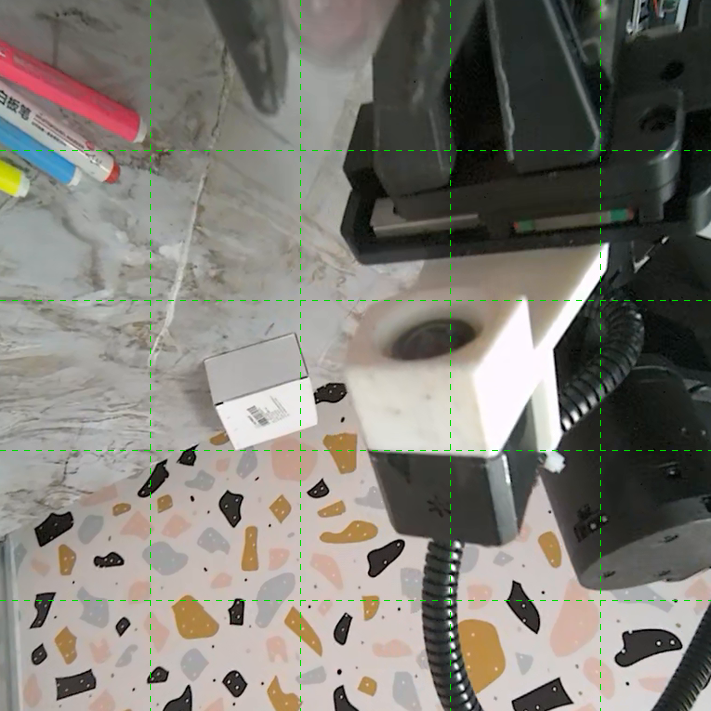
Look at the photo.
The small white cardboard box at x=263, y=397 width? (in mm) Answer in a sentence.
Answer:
It's about 91 mm across.
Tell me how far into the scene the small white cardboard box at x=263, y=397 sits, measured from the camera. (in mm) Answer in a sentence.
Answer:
It's 586 mm away.
